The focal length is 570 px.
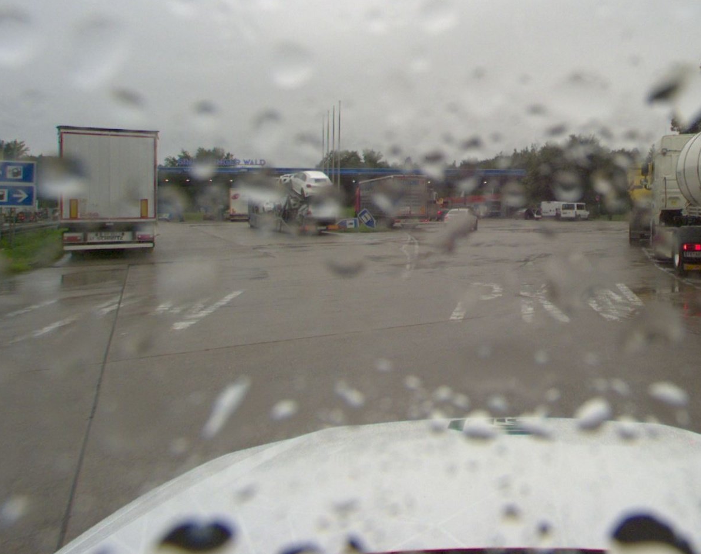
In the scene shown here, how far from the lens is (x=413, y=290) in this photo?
10.3 metres

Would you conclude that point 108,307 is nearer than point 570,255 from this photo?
Yes

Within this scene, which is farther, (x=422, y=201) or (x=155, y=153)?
(x=422, y=201)

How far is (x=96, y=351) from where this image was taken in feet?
22.7

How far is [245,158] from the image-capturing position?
73783 mm

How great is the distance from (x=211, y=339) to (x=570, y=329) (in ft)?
13.9

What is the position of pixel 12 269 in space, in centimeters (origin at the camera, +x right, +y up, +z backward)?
(-802, 33, -1662)

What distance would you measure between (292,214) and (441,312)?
30.4 m

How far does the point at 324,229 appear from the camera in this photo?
3325 cm

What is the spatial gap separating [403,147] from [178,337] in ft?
118

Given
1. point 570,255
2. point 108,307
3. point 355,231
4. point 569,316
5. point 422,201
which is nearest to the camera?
point 569,316

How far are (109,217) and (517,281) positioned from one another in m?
13.8

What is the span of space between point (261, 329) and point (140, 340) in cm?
127

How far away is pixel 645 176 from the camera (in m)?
18.9

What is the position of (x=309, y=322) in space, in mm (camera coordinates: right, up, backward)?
(-448, -557, -7930)

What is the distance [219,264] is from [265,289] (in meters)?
6.18

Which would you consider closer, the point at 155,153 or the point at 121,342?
the point at 121,342

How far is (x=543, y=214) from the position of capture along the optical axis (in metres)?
60.9

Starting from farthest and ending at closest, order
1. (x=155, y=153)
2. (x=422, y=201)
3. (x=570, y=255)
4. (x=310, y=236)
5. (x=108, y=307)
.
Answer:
1. (x=422, y=201)
2. (x=310, y=236)
3. (x=155, y=153)
4. (x=570, y=255)
5. (x=108, y=307)

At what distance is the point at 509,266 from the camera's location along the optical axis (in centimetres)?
1388

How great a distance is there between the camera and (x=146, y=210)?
65.5 ft

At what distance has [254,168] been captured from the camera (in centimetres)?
7954

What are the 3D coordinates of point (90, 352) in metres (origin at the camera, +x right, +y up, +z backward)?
(-2.57, -0.72, -6.91)
